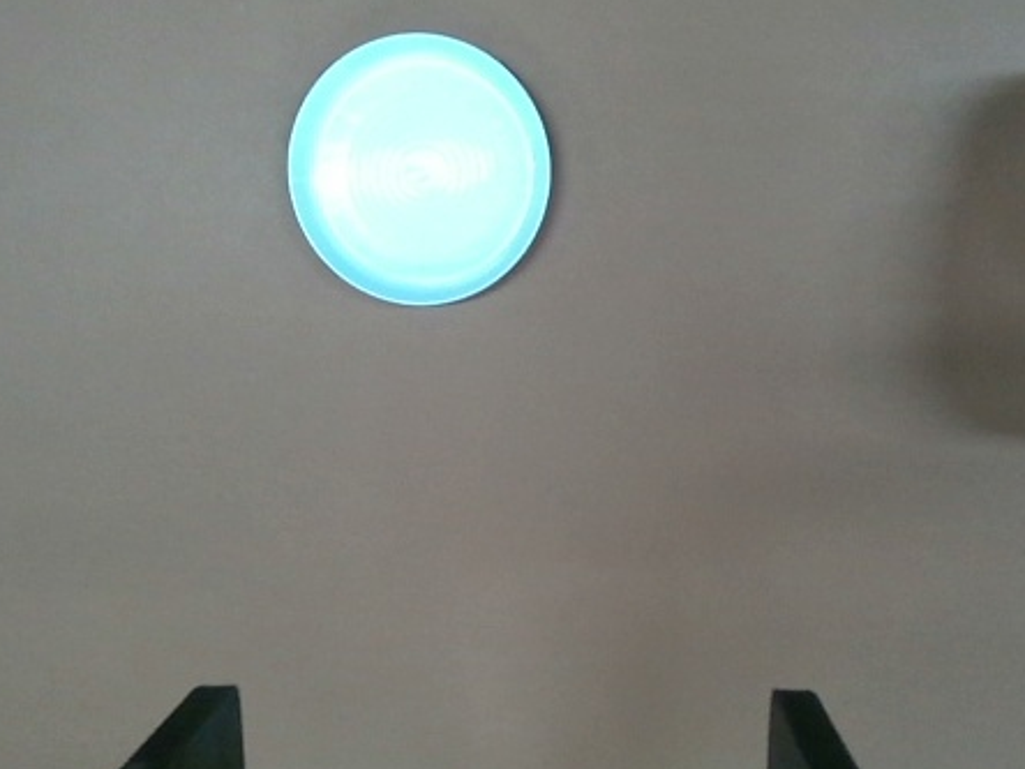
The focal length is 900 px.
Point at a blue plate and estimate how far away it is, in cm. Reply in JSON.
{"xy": [419, 148], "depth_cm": 63.1}
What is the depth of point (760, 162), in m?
0.631
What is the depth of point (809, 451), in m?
0.668
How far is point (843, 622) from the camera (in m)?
0.691
